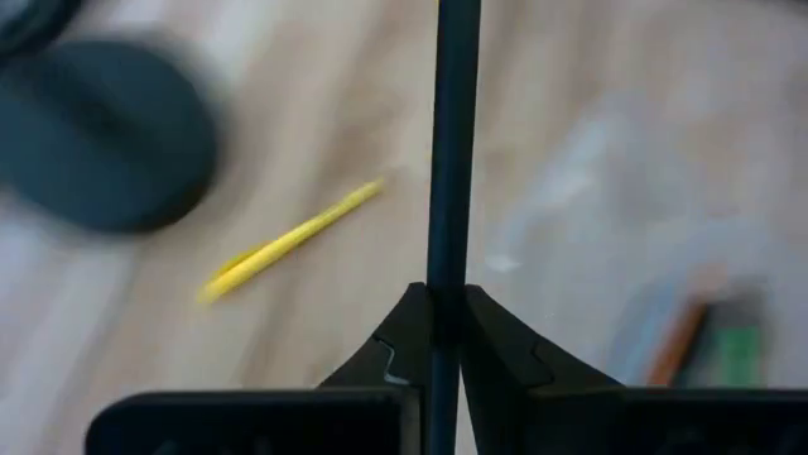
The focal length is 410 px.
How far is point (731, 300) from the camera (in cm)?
30.3
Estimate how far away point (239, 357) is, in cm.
26.6
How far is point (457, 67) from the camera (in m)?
0.089
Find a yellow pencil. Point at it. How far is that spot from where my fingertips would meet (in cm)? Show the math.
Where the fingertips would meet: pixel (445, 303), depth ≈ 11.0 cm
Yellow pencil: pixel (256, 259), depth ≈ 28.0 cm
Forward = object depth - fingertip depth = 28.0 - 11.0 = 17.0 cm
Right of the fingertips ≈ -11.3 cm
Down from the fingertips ≈ 0.0 cm
Total distance = √(forward² + right² + down²) = √(17.0² + (-11.3)² + 0.0²) = 20.4 cm
